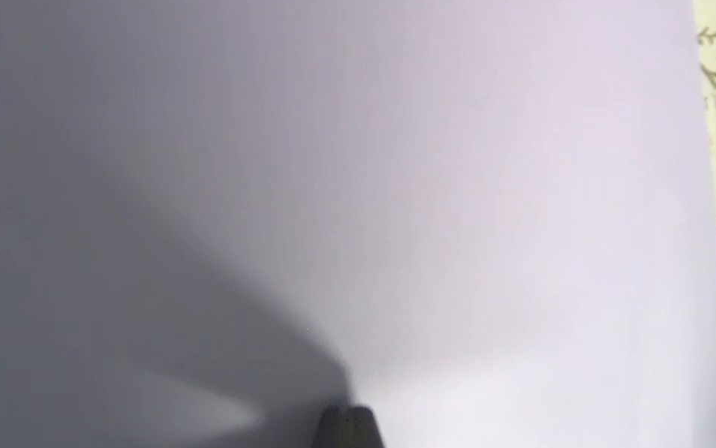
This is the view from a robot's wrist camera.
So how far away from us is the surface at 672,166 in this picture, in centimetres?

Somewhere near 12.5 cm.

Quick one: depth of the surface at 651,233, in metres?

About 0.127 m.

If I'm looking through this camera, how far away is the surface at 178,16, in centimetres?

It's 7.2 cm away.

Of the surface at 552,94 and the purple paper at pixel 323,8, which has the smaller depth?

The purple paper at pixel 323,8.

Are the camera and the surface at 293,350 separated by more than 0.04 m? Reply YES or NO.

YES.

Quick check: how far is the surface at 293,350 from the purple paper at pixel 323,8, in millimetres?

Around 57 mm.

